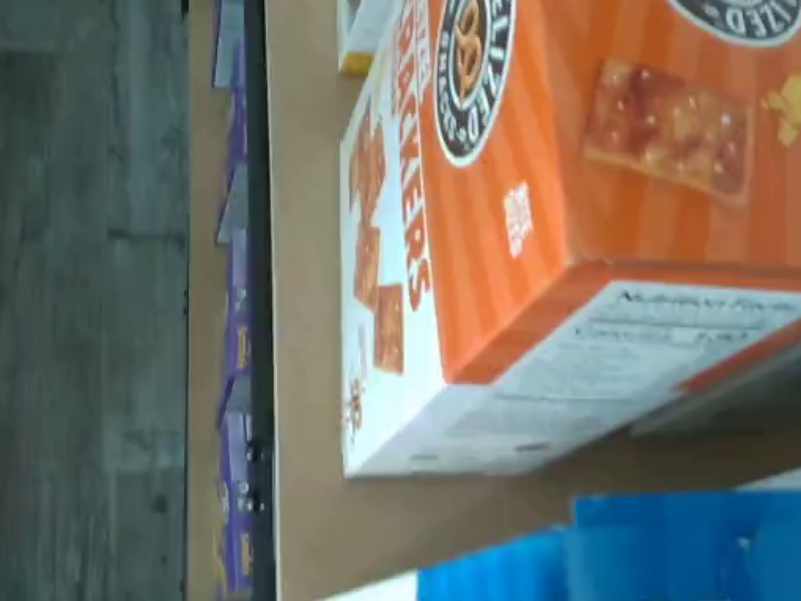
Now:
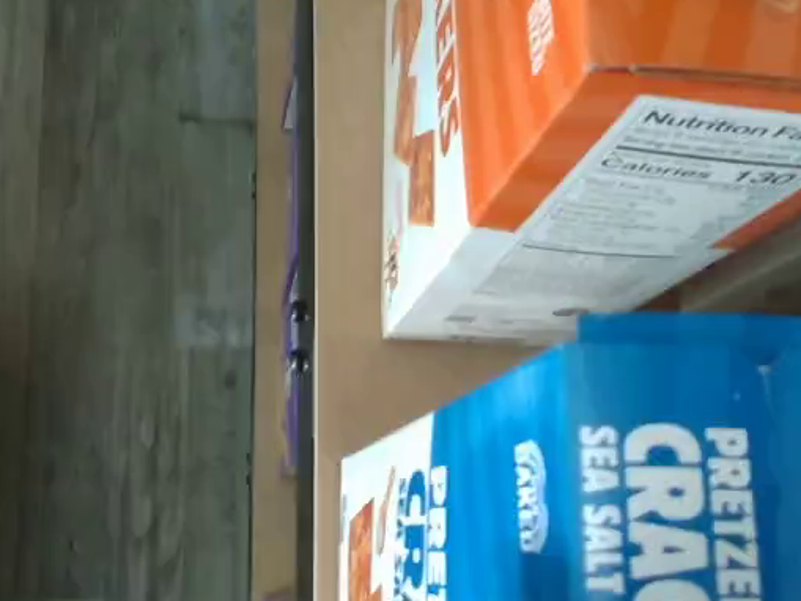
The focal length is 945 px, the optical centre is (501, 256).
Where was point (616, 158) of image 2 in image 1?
[588, 327]
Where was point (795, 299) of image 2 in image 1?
[739, 420]
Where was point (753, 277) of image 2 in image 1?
[701, 404]
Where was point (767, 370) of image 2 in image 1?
[746, 542]
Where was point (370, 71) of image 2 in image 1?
[326, 212]
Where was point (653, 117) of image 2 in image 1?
[624, 297]
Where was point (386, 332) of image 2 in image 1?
[348, 471]
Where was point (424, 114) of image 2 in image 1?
[389, 266]
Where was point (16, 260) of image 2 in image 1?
out of view
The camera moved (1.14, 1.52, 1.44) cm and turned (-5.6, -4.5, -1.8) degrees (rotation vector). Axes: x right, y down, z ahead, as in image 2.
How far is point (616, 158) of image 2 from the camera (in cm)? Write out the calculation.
Match in image 1: (588, 327)
Lens distortion: small
Without the rotation = (588, 327) rotated by (5.6, 4.5, 1.8) degrees = (662, 239)
Parallax in y = 239 - 158 = 81 px
Pixels from centre = 239 - 256 = -17 px
Depth = (focal length · move down - pixels from centre · move ahead) / parallax = (945 · 1.52 - (-17) · 1.44) / 81 = (1436.4 - (-24.48)) / 81 = 1460.88 / 81 = 18.0 cm
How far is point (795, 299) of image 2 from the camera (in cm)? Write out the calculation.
Match in image 1: (739, 420)
Lens distortion: small
Without the rotation = (739, 420) rotated by (5.6, 4.5, 1.8) degrees = (812, 337)
Parallax in y = 337 - 299 = 38 px
Pixels from centre = 337 - 256 = 81 px
Depth = (focal length · move down - pixels from centre · move ahead) / parallax = (945 · 1.52 - 81 · 1.44) / 38 = (1436.4 - 116.64) / 38 = 1319.76 / 38 = 34.7 cm
